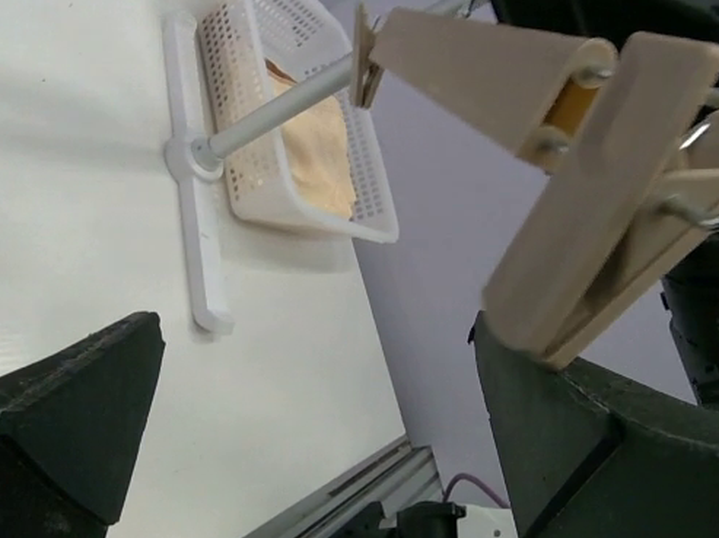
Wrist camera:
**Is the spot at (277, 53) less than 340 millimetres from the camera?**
no

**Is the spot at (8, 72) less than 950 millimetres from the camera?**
yes

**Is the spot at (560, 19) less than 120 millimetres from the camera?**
no

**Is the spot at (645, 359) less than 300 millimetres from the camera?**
no

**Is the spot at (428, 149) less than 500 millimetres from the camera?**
no

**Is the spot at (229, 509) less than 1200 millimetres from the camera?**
yes

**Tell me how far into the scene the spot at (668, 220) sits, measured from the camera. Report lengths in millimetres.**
approximately 92 millimetres

